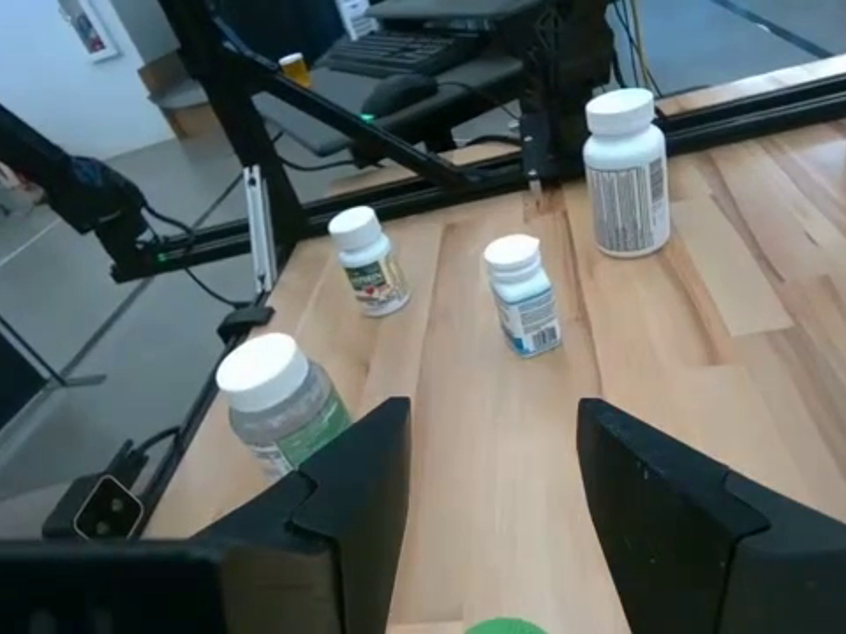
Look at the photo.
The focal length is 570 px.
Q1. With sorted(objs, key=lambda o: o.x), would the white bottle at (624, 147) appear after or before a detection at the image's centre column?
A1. after

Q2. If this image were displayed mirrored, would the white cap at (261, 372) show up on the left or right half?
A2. right

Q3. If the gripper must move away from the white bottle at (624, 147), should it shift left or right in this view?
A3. left

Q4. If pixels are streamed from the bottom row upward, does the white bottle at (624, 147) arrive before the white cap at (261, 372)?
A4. no

